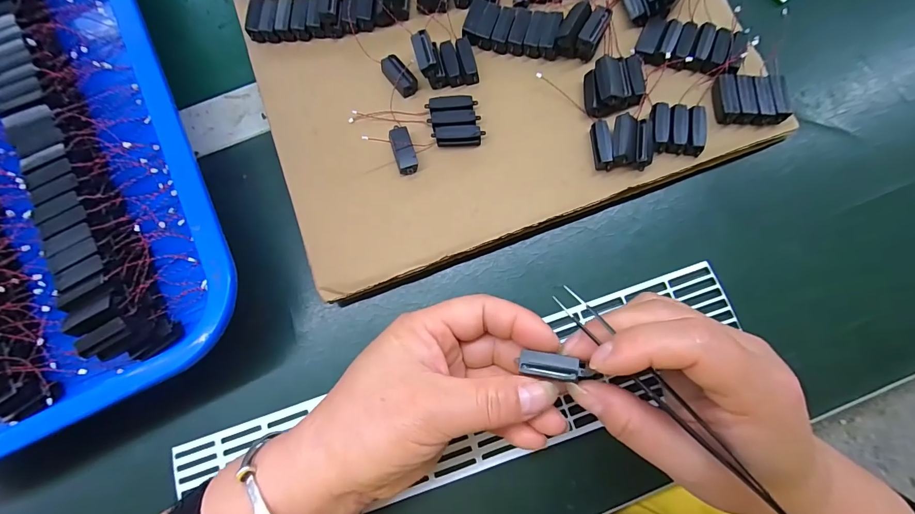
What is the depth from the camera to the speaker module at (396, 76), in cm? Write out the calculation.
Opposite edges: (384, 58), (414, 94)
Physical size across the line of sight ≈ 3.0 cm
Apparent size = sqrt((414 - 384)^2 + (94 - 58)^2) = 47 px
Focal length ≈ 400 px
Depth = focal length * physical size / apparent size = 400 * 3.0 / 47 = 25.5 cm
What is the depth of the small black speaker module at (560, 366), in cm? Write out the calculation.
Opposite edges: (517, 362), (602, 375)
Physical size across the line of sight ≈ 4.0 cm
Apparent size = sqrt((602 - 517)^2 + (375 - 362)^2) = 86 px
Depth = focal length * physical size / apparent size = 400 * 4.0 / 86 = 18.6 cm
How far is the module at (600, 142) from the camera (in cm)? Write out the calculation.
Opposite edges: (598, 119), (605, 171)
Physical size across the line of sight ≈ 3.1 cm
Apparent size = sqrt((605 - 598)^2 + (171 - 119)^2) = 52 px
Depth = focal length * physical size / apparent size = 400 * 3.1 / 52 = 23.8 cm
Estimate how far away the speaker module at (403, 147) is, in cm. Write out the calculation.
Opposite edges: (395, 126), (411, 174)
Physical size across the line of sight ≈ 3.1 cm
Apparent size = sqrt((411 - 395)^2 + (174 - 126)^2) = 51 px
Depth = focal length * physical size / apparent size = 400 * 3.1 / 51 = 24.3 cm
